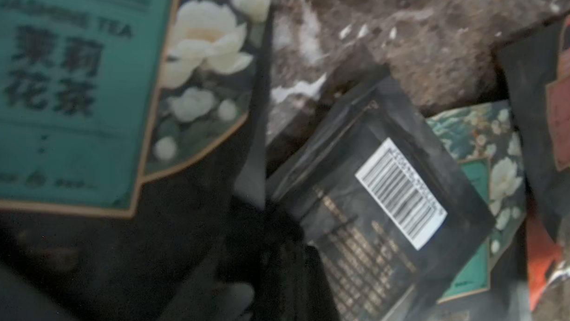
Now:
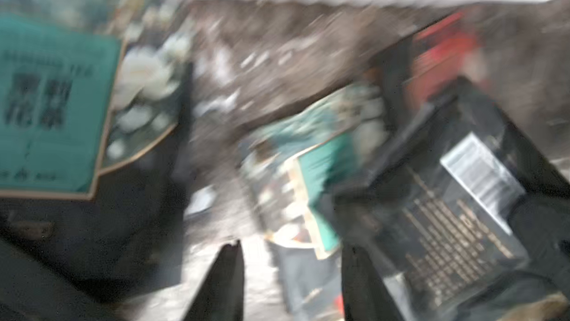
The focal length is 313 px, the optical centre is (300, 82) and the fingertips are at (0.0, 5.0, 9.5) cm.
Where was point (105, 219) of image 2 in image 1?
[150, 246]
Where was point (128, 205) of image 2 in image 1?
[181, 227]
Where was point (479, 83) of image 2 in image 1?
out of view
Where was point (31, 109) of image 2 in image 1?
[46, 83]
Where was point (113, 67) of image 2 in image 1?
[162, 25]
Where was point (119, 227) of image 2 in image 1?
[169, 258]
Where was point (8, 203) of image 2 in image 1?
[16, 218]
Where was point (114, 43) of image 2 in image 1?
out of view
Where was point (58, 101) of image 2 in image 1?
[83, 73]
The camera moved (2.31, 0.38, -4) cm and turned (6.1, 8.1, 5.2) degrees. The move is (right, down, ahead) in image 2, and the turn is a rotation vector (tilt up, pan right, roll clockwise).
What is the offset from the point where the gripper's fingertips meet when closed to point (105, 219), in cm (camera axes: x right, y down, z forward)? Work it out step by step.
Match in image 1: (150, 246)
Lens distortion: small
With the camera's turn undone = (150, 246) rotated by (-6.1, -8.1, -5.2) degrees = (98, 325)
Shift in y = 325 - 219 = 106 px
Pixels from centre = 325 - 82 = 243 px
Depth = (focal length × move down - pixels from centre × move ahead) / shift = (313 × 0.38 - 243 × (-4)) / 106 = (118.94 - (-972)) / 106 = 1090.94 / 106 = 10.3 cm
Right of the camera ≈ -6.4 cm
Down from the camera ≈ 4.2 cm
From the fingertips = (right, down, depth) - fingertips = (-6.4, 4.2, 10.3) - (0.0, 5.0, 9.5) = (-6.4, -0.8, 0.8) cm
If I closed now, would that point be between the fingertips? no
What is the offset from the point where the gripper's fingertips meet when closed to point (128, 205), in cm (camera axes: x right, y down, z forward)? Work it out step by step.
Match in image 1: (181, 227)
Lens distortion: small
With the camera's turn undone = (181, 227) rotated by (-6.1, -8.1, -5.2) degrees = (135, 295)
Shift in y = 295 - 205 = 90 px
Pixels from centre = 295 - 82 = 213 px
Depth = (focal length × move down - pixels from centre × move ahead) / shift = (313 × 0.38 - 213 × (-4)) / 90 = (118.94 - (-852)) / 90 = 970.94 / 90 = 10.8 cm
Right of the camera ≈ -5.9 cm
Down from the camera ≈ 4.0 cm
From the fingertips = (right, down, depth) - fingertips = (-5.9, 4.0, 10.8) - (0.0, 5.0, 9.5) = (-5.9, -1.0, 1.3) cm
If I closed now, would that point be between the fingertips? no
